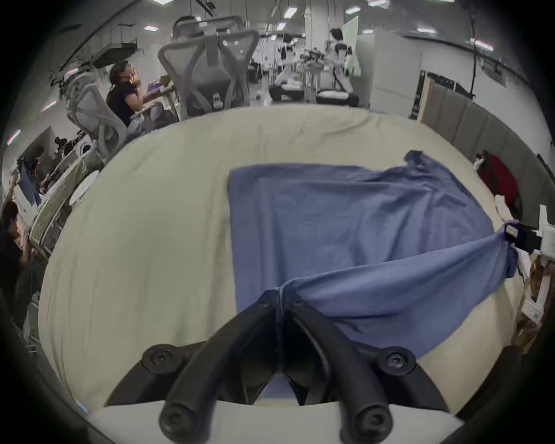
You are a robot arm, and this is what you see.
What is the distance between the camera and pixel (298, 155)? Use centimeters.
around 33.9cm
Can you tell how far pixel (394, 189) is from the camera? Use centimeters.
around 24.8cm
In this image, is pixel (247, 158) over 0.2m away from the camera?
yes
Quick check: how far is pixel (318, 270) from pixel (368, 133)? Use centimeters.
around 51.9cm
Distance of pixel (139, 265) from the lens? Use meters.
around 0.182m
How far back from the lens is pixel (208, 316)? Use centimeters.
around 14.6cm
